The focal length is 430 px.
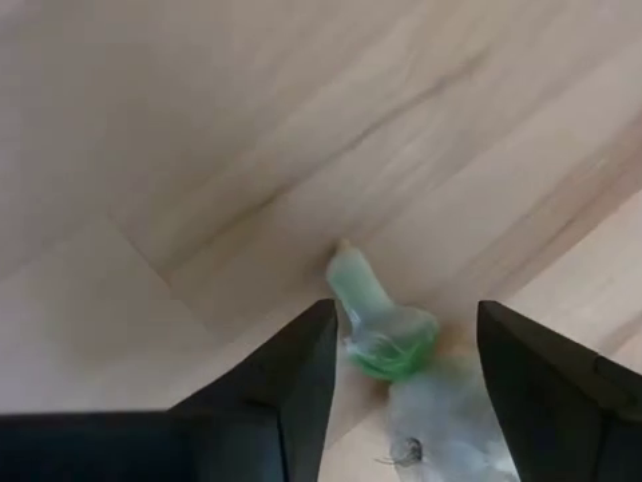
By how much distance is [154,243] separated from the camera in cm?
11.5

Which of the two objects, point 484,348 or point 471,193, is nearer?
point 484,348

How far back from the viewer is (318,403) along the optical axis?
9.3 cm

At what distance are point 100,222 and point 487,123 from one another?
4.38 inches

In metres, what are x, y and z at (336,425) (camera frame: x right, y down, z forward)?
(0.005, 0.057, 0.133)

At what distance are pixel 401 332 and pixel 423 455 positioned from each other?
33 millimetres

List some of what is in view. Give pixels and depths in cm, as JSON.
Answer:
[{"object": "green stem", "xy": [376, 320], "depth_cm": 12.3}]

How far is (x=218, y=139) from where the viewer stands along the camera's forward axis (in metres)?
0.115

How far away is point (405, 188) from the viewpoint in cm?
12.7

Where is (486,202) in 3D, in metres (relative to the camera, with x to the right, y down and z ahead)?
(0.053, -0.012, 0.134)

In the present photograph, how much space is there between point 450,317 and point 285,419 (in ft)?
0.279

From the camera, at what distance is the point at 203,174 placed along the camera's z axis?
0.378 feet

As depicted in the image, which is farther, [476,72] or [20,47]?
[476,72]

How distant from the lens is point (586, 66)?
13.4 cm

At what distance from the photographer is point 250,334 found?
0.124 m

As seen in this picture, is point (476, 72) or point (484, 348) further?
point (476, 72)

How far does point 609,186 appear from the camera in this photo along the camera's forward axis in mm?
143
